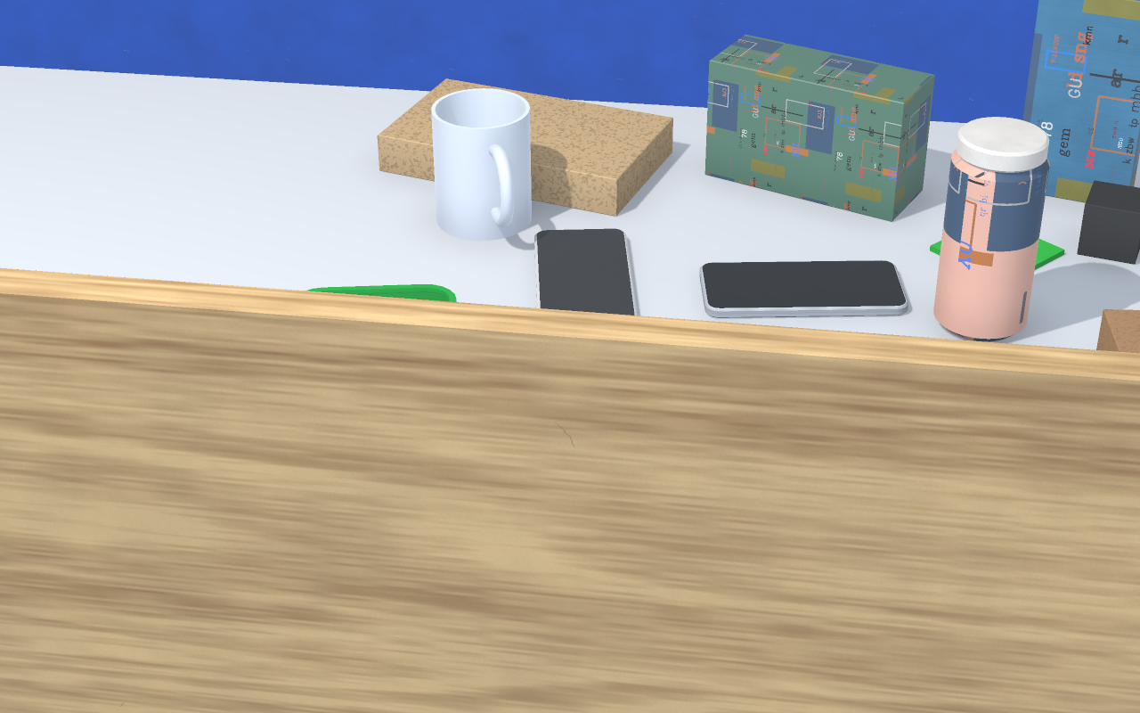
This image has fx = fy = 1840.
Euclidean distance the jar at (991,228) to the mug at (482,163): 0.4 metres
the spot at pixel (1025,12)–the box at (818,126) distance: 0.4 metres
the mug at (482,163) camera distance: 1.4 metres
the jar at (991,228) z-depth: 1.3 metres
